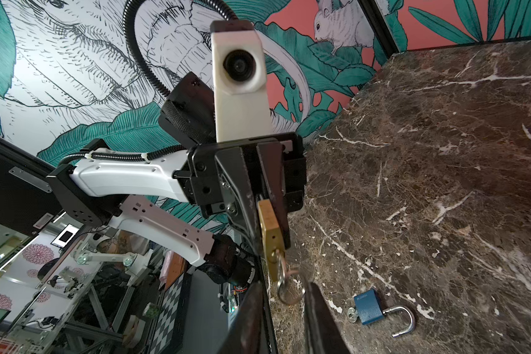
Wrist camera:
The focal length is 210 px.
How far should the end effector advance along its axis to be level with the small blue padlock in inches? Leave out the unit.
4.8
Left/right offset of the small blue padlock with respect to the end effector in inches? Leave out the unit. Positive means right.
5.3
